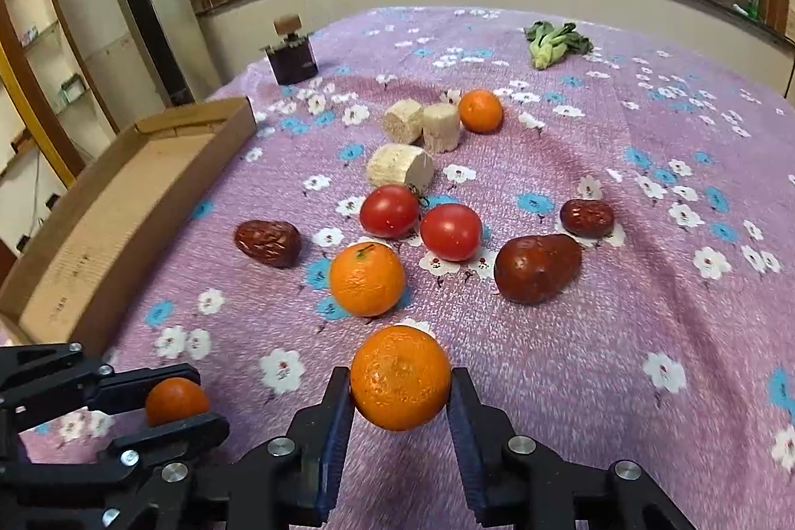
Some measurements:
Prompt: What depth does the camera see the purple floral cloth at? I need it in centimetres. A rough figure will do. Just the number.
Response: 13

Prompt: Which has the larger depth value, the green vegetable at (x=550, y=45) or the wrinkled date at (x=272, y=244)?
Response: green vegetable

Prompt: is the wrinkled date at (x=272, y=244) over 1 centimeter wide
Response: Yes

